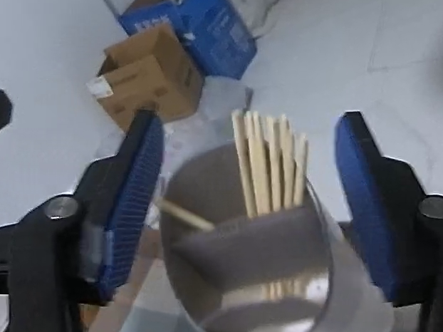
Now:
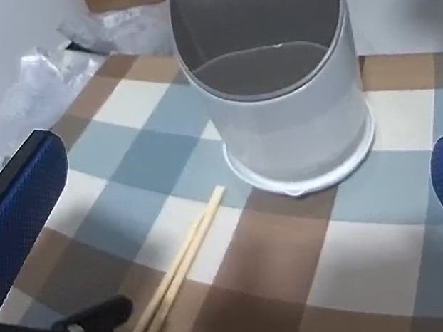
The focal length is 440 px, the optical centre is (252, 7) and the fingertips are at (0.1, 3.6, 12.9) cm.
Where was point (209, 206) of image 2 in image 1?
out of view
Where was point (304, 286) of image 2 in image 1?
out of view
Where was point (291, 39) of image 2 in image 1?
[291, 276]
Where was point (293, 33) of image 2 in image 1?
[294, 268]
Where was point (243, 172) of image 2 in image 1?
out of view
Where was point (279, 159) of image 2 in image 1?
out of view
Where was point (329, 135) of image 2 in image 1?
out of view
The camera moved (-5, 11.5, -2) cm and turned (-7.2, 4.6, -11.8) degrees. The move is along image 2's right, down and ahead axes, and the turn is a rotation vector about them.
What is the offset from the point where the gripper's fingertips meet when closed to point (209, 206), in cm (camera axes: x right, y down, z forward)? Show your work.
In image 1: out of view, so can't triangulate
Depth ≈ 29.0 cm
Right of the camera ≈ -3.0 cm
Down from the camera ≈ 14.2 cm
From the fingertips = (right, down, depth) − fingertips = (-3.0, 14.2, 29.0) − (0.1, 3.6, 12.9) = (-3.1, 10.6, 16.1) cm
If I closed now, would that point be between the fingertips? no
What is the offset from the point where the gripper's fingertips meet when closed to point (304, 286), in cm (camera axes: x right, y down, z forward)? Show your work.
In image 1: out of view, so can't triangulate
Depth ≈ 22.2 cm
Right of the camera ≈ 3.1 cm
Down from the camera ≈ 16.6 cm
From the fingertips = (right, down, depth) − fingertips = (3.1, 16.6, 22.2) − (0.1, 3.6, 12.9) = (3.0, 13.0, 9.3) cm
If I closed now, would that point be between the fingertips? no
